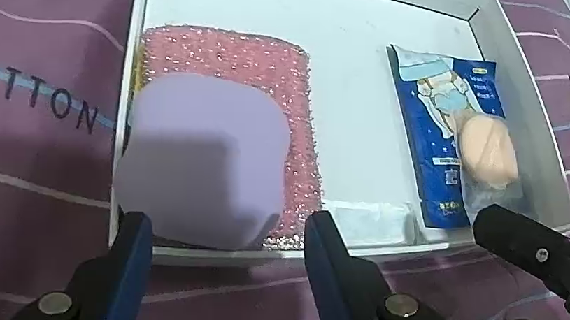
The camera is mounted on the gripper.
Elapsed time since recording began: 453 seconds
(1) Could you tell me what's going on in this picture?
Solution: A shallow white box sits on purple fabric with pale stripes, and dark gripper fingers reach in from the bottom edge. Inside the box are a smooth lilac pad on a glittery pink sheet, a printed packet, and a peach-coloured rounded object in clear wrapping.
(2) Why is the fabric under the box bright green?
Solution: It isn't green; it's purple.
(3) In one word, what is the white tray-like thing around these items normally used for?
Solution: Storage
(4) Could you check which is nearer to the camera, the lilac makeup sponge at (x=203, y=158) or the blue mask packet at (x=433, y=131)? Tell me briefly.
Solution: Closer: the lilac makeup sponge
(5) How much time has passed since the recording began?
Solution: 453 seconds
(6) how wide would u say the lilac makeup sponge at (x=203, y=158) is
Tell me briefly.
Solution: Around 6 centimetres across.
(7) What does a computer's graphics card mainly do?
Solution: It renders images for the display.
